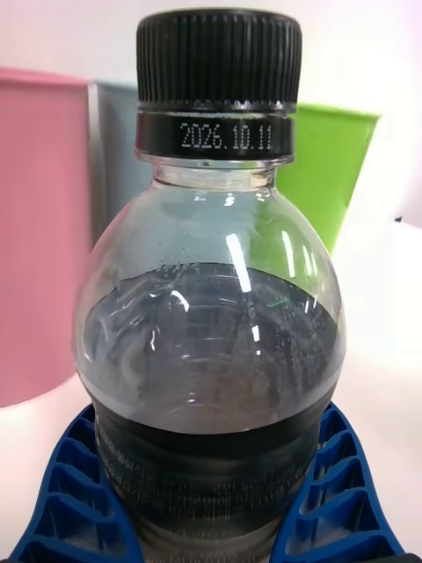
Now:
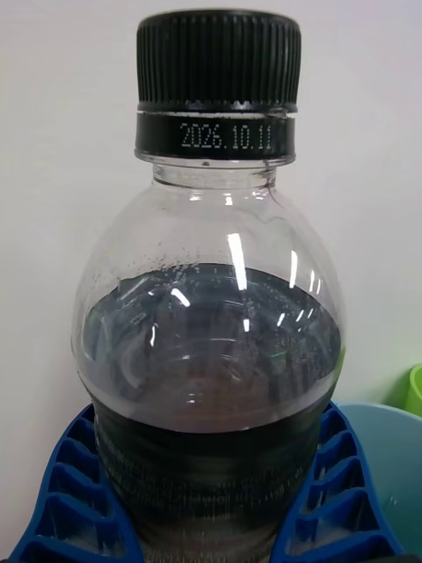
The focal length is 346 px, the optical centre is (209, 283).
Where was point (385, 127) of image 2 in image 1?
out of view
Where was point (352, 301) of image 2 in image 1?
out of view
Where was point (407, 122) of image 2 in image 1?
out of view
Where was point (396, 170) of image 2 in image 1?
out of view
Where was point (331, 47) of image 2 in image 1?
out of view
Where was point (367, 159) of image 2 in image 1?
out of view
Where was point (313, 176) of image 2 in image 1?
out of view
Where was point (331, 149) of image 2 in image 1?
out of view
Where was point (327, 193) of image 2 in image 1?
out of view
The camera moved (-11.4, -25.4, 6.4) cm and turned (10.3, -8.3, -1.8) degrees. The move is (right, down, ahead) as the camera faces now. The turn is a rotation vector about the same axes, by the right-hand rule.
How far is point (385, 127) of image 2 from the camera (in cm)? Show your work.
In image 1: out of view, so can't triangulate
Estimated depth ~ 26.1 cm
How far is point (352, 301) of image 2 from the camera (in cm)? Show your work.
In image 1: out of view, so can't triangulate
Estimated depth ~ 31.1 cm
